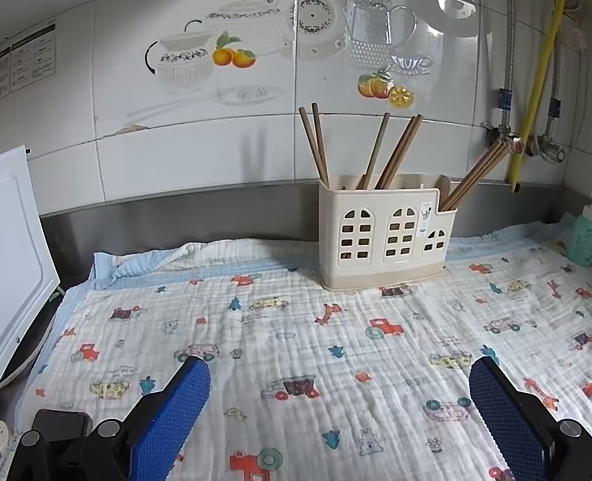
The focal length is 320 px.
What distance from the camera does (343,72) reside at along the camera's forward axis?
18.03 inches

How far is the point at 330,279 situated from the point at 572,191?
64.3 cm

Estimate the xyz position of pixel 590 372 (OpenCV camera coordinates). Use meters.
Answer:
(0.346, 0.152, 0.241)

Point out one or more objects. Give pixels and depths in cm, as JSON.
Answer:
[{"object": "printed muslin cloth", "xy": [336, 401], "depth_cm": 27.1}]

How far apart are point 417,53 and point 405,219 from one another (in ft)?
0.988

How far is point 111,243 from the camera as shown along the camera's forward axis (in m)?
0.495

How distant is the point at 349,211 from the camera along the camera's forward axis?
385 millimetres

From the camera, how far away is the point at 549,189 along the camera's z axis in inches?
22.61

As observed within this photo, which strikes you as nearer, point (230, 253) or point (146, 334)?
point (146, 334)

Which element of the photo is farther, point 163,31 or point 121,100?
point 121,100

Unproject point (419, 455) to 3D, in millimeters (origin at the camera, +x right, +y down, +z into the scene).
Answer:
(97, 176, 209)

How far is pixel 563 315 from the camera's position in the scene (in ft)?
1.120

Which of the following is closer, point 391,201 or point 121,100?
point 391,201

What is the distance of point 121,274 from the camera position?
473mm

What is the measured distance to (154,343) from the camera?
34.5 centimetres

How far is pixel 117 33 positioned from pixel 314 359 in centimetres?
54.7

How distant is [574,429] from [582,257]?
25.65 inches

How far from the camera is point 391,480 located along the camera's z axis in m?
0.192
